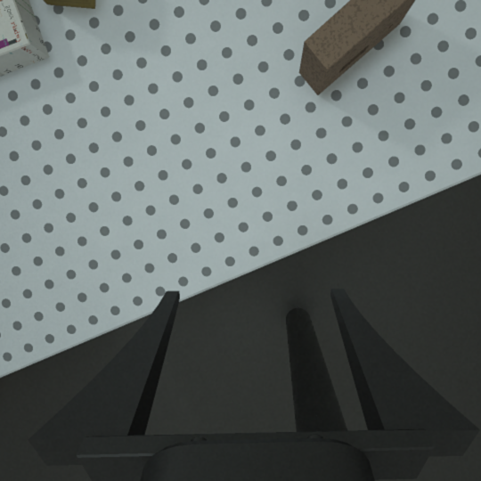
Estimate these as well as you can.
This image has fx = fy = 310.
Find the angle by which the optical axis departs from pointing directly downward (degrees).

8

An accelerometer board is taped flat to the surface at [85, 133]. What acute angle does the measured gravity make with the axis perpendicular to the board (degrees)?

0

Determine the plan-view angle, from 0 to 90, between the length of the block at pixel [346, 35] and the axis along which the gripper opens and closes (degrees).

40

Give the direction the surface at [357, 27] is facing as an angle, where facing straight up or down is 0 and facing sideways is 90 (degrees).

0

